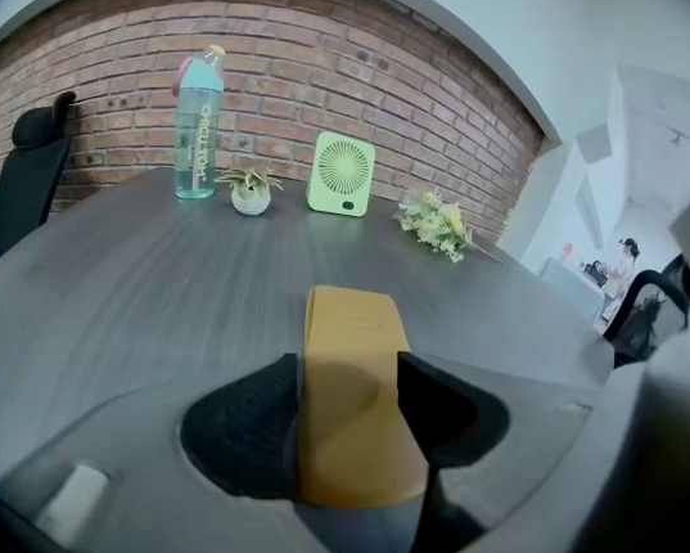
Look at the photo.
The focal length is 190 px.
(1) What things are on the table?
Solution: There is a teal water bottle, a small plant in a white pot, a green fan, a bunch of yellow and white flowers, and a flat tan object.
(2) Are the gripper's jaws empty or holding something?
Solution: Holding something
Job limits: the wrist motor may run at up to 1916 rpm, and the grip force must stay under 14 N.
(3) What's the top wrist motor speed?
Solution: The wrist motor may run at up to 1916 rpm.
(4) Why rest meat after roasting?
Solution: Resting lets the juices settle back into the meat so that fewer run out when it is cut.
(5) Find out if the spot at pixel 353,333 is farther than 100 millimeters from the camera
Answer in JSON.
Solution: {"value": true}
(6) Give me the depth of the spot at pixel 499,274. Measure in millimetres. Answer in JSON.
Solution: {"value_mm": 379}
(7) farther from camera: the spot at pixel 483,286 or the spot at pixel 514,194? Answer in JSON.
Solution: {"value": "spot at pixel 514,194"}
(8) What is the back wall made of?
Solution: The back wall seems to be made of reddish-brown bricks.
